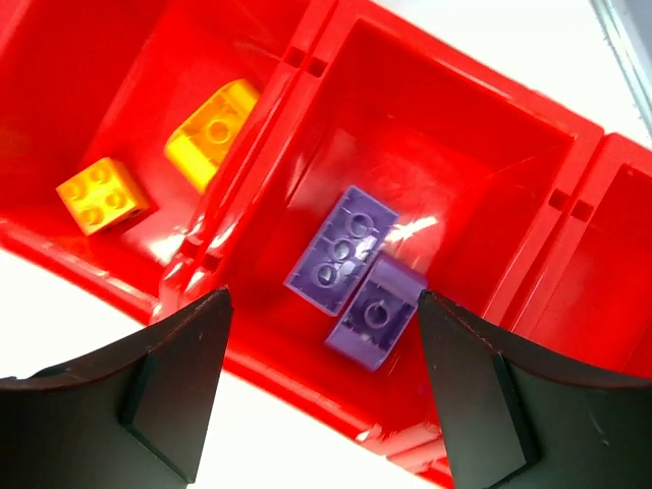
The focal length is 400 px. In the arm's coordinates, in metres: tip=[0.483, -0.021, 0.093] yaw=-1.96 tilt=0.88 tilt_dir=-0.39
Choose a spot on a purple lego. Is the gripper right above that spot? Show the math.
Purple lego: at (324, 277)
Spot straight below the gripper: (325, 285)
Error right in the picture ~ -0.001 m
Error up in the picture ~ 0.004 m
Picture right, in the arm's axes = (cos(yaw), sin(yaw)) = (cos(-1.96), sin(-1.96)) = (-0.379, -0.925)
Picture up, in the arm's axes = (-sin(yaw), cos(yaw)) = (0.925, -0.379)
Move = error right * picture right + error up * picture up = -0.001 * (-0.379, -0.925) + 0.004 * (0.925, -0.379) = (0.004, -0.001) m
Goal = tip + move = (0.483, -0.021) + (0.004, -0.001) = (0.487, -0.022) m
Length of the move = sqrt(0.004**2 + (-0.001)**2) = 0.004 m
Lined up (within 0.02 m)? 0.004 < 0.02, so yes
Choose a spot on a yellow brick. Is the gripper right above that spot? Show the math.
Yellow brick: at (100, 196)
Spot straight below the gripper: (325, 285)
Error right in the picture ~ -0.121 m
Error up in the picture ~ 0.049 m
Picture right, in the arm's axes = (cos(yaw), sin(yaw)) = (cos(-1.96), sin(-1.96)) = (-0.379, -0.925)
Picture up, in the arm's axes = (-sin(yaw), cos(yaw)) = (0.925, -0.379)
Move = error right * picture right + error up * picture up = -0.121 * (-0.379, -0.925) + 0.049 * (0.925, -0.379) = (0.091, 0.093) m
Goal = tip + move = (0.483, -0.021) + (0.091, 0.093) = (0.574, 0.072) m
Length of the move = sqrt(0.091**2 + 0.093**2) = 0.130 m
Lined up (within 0.02 m)? 0.130 >= 0.02, so no
